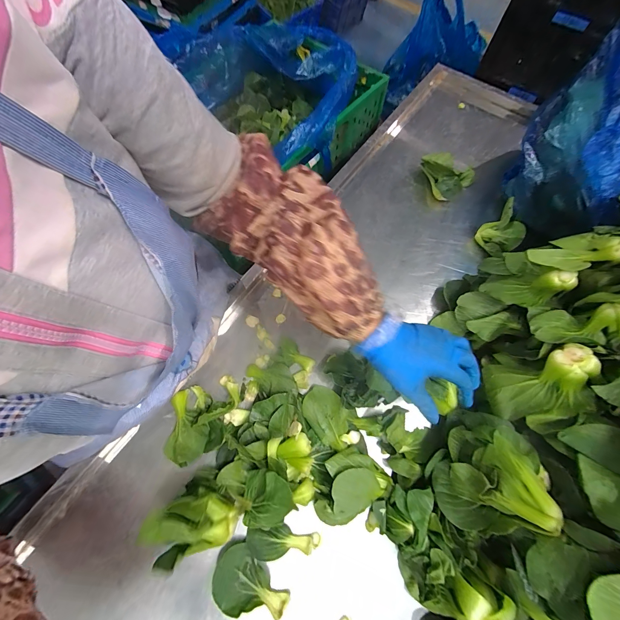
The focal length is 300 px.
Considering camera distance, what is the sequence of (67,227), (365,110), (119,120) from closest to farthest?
(67,227) < (119,120) < (365,110)

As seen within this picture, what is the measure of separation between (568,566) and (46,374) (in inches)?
16.70

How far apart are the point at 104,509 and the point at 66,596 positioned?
3.24 inches

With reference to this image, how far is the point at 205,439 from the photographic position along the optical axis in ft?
1.263

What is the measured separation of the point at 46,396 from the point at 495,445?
1.310ft

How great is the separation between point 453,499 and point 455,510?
0.038ft

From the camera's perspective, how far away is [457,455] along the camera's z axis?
357 millimetres

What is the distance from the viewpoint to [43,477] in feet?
1.259

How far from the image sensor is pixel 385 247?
0.523m

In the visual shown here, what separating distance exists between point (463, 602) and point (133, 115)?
0.514m

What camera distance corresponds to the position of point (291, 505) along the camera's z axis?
328 millimetres

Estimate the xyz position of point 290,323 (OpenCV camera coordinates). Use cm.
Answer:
(-3.2, 2.2, 47.3)

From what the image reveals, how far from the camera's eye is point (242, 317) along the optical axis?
47.3 cm

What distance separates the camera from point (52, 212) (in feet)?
0.492

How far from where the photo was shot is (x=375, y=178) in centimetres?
59.0

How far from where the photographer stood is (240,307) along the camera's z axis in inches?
18.81

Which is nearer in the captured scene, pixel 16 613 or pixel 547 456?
pixel 16 613

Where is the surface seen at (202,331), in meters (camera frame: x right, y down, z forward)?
(-0.137, 0.027, 0.374)

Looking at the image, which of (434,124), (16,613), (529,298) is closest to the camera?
(16,613)

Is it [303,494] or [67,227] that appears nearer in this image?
[67,227]

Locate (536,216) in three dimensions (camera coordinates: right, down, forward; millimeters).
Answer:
(400, -166, 522)

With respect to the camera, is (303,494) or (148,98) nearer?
(148,98)

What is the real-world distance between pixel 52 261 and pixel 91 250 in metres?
0.021
